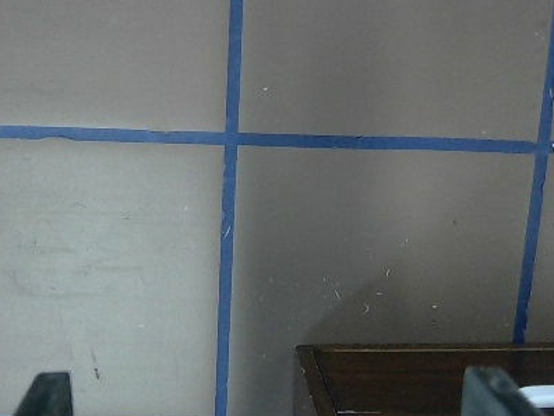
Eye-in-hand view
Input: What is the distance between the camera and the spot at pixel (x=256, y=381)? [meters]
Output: 0.524
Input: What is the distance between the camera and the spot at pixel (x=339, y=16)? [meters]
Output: 0.486
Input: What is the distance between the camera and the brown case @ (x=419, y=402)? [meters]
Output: 0.428
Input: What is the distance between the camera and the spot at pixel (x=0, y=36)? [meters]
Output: 0.465
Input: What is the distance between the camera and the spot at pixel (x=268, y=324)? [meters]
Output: 0.518
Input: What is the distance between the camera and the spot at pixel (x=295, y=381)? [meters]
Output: 0.517
